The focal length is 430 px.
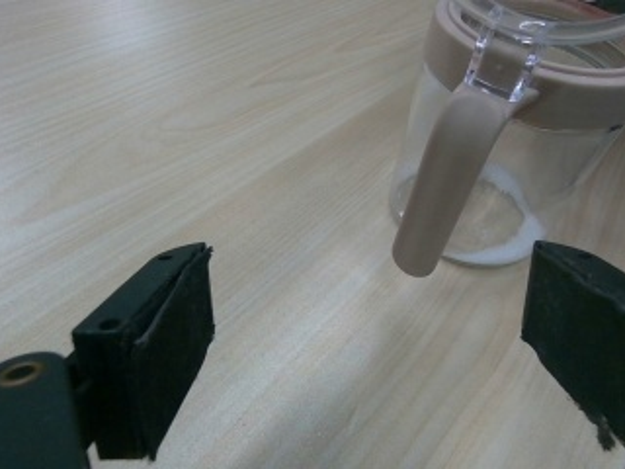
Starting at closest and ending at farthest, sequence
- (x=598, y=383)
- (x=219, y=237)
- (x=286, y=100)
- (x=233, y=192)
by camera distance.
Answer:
(x=598, y=383)
(x=219, y=237)
(x=233, y=192)
(x=286, y=100)

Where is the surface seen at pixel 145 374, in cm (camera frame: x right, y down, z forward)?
(-2.6, 2.2, 6.8)

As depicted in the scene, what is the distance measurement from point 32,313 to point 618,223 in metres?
0.28

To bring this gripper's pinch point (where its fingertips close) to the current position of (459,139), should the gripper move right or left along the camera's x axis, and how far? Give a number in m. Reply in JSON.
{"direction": "right", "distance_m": 0.026}

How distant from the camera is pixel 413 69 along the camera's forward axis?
32.1cm

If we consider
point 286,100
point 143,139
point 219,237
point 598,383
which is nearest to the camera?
point 598,383

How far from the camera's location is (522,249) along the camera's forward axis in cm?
18.5

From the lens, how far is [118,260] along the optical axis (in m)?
0.18

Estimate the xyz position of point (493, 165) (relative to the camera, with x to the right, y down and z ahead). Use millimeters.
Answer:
(65, -25, 149)

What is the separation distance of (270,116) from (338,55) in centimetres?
10.2

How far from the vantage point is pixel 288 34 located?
0.35m

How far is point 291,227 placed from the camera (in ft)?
0.66

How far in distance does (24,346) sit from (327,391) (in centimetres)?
10.9

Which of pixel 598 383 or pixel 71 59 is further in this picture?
pixel 71 59

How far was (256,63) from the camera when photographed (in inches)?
12.12

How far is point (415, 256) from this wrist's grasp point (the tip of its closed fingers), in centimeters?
4.4

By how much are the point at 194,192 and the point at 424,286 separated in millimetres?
120

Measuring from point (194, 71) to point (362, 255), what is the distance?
189 millimetres

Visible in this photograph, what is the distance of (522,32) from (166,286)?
10.6 cm

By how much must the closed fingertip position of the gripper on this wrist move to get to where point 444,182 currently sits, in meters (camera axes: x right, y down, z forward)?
(0.025, -0.023, 0.016)

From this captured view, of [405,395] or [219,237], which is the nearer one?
[405,395]

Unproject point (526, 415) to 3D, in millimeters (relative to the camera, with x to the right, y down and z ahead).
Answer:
(77, 65, 147)

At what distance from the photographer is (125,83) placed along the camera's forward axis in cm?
27.8

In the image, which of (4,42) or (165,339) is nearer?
(165,339)

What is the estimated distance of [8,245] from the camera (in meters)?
0.19

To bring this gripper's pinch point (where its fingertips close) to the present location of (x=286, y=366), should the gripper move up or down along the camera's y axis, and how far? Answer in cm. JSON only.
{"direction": "down", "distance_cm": 4.1}

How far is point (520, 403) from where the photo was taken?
0.15m
